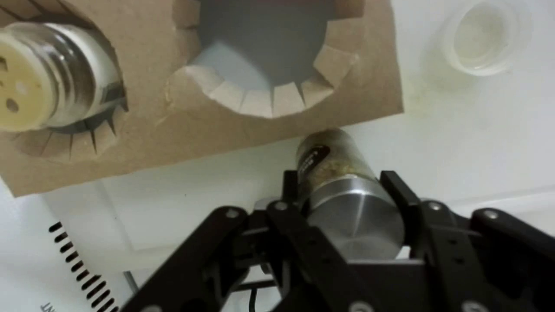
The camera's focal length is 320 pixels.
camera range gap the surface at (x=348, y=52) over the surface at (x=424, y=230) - 3 cm
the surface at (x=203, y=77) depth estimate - 15 cm
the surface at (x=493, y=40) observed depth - 20 cm
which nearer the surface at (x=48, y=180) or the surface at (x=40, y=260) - the surface at (x=48, y=180)
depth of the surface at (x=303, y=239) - 10 cm
